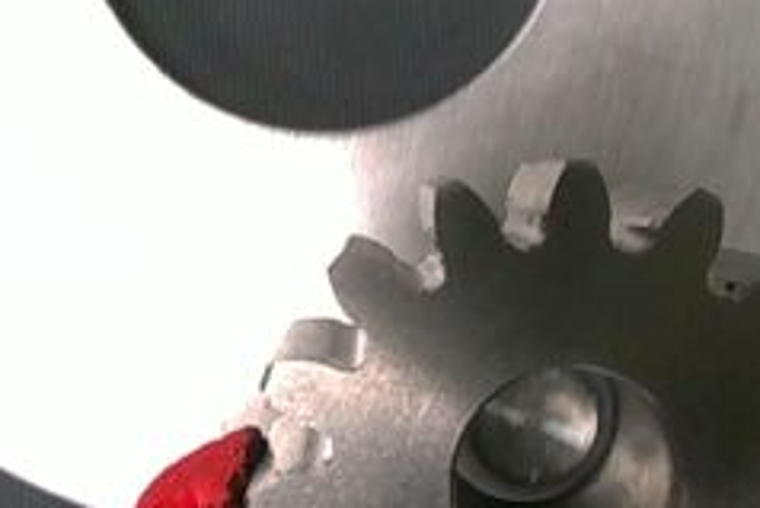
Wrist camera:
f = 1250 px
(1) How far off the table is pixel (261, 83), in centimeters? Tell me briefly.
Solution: Pixel (261, 83) is 0.0 cm above the table.
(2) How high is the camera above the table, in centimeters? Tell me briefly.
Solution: The camera is 13.2 cm above the table.
